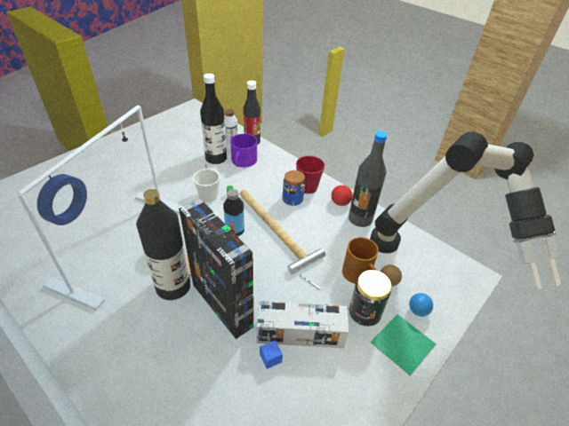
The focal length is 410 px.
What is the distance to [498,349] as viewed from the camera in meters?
1.778

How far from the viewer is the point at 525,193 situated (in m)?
0.889

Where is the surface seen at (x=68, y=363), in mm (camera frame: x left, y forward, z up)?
(465, 878, -324)

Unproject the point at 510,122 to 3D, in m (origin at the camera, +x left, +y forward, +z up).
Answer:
(-1.406, 2.537, 0.566)

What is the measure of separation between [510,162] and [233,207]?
66.8 centimetres

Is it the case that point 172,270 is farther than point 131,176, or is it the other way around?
point 131,176

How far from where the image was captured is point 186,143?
147.9cm

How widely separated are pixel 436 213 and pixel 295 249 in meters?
1.542

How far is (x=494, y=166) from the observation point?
2.914 feet

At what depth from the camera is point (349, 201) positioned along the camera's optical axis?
1251 mm

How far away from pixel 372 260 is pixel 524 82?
1.815 m

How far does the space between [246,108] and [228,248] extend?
2.454 ft

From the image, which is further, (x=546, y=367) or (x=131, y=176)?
(x=546, y=367)

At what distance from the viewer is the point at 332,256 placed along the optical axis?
1.126 meters

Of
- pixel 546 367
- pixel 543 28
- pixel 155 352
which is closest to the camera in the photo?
pixel 155 352

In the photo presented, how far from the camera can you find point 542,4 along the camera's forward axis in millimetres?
1940

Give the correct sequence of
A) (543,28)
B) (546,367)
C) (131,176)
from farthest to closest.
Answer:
(543,28) → (546,367) → (131,176)

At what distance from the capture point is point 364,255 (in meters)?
1.088

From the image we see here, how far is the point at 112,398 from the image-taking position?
830mm

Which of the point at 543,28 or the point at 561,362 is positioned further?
the point at 543,28

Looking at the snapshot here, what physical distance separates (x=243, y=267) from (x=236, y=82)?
2.049 metres

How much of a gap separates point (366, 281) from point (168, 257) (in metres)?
0.444

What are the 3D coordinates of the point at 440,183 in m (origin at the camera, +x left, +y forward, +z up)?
(-0.352, 0.920, 0.067)
